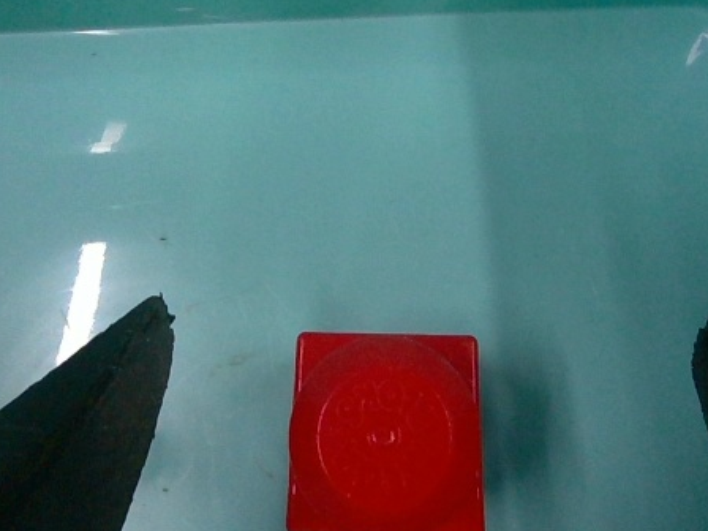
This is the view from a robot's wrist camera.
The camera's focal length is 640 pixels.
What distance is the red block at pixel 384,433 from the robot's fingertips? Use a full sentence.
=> Right now, the red block at pixel 384,433 is 23 mm from the gripper tips.
